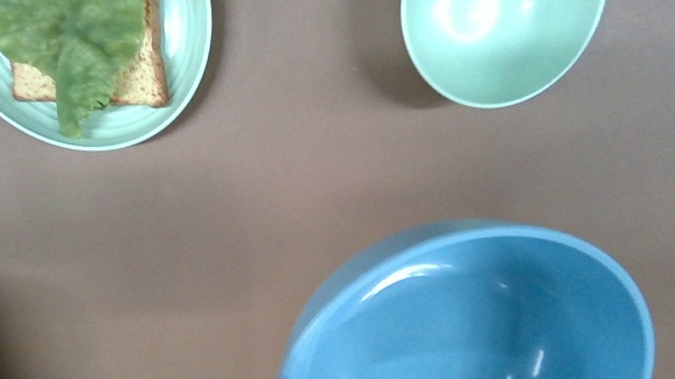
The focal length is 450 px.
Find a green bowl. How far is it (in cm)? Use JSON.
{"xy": [492, 36], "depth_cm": 34.5}
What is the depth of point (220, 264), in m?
0.429
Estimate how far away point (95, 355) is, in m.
0.467
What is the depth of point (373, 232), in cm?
41.9
